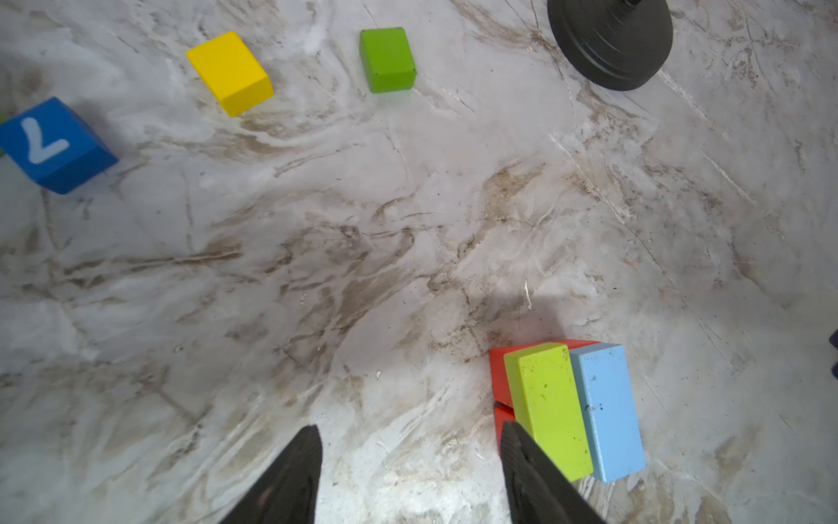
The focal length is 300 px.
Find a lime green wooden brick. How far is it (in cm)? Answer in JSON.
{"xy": [549, 408], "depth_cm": 14.6}
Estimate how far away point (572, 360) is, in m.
0.16
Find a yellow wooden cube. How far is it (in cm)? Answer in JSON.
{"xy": [229, 72], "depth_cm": 16.1}
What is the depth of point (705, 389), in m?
0.23
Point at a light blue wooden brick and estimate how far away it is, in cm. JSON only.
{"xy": [606, 408], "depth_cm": 15.4}
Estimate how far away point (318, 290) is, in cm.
17.1
